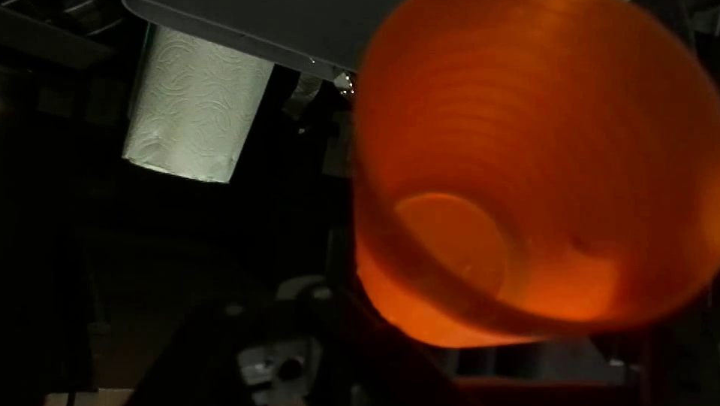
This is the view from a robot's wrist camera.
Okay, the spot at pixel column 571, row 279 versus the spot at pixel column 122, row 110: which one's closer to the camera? the spot at pixel column 571, row 279
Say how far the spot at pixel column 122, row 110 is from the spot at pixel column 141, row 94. roughly 30.5 in
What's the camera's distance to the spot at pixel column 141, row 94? roughly 22.8 in
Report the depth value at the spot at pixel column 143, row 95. roughly 22.6 in
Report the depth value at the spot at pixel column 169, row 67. roughly 22.2 in
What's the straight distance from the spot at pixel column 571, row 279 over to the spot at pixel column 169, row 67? roughly 20.0 in
